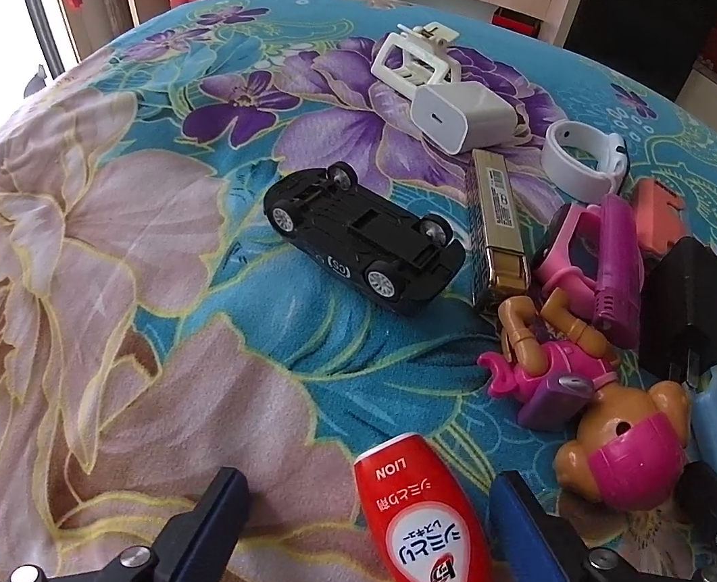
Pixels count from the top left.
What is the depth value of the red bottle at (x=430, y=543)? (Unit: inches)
3.4 in
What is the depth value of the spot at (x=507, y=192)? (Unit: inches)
6.4 in
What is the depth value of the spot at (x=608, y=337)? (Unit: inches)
5.0 in
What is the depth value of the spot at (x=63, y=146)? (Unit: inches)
7.6 in
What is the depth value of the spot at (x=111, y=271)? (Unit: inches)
5.9 in
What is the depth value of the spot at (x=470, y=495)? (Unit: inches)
4.3 in
